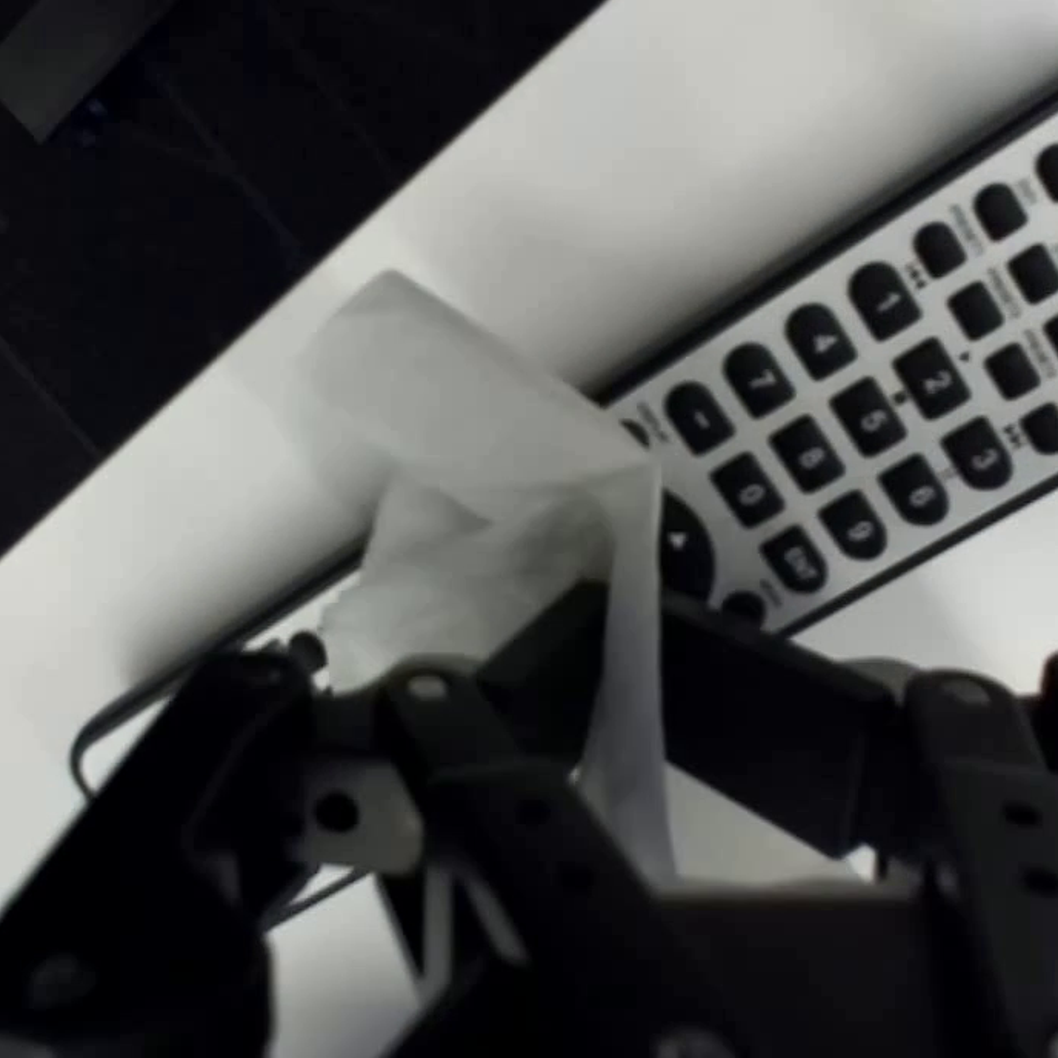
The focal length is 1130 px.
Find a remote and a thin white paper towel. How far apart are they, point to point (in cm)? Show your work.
Remote: at (961, 336), depth ~ 16.1 cm
Thin white paper towel: at (469, 412), depth ~ 16.8 cm
Gap in the image plane ~ 7.1 cm
Depth gap = 16.8 - 16.1 = 0.7 cm
Total distance = sqrt(gap in the image plane**2 + depth gap**2) = sqrt(7.1**2 + 0.7**2) = 7.1 cm
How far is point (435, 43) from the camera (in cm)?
88.3
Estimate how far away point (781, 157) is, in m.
0.17
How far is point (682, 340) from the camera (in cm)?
16.7
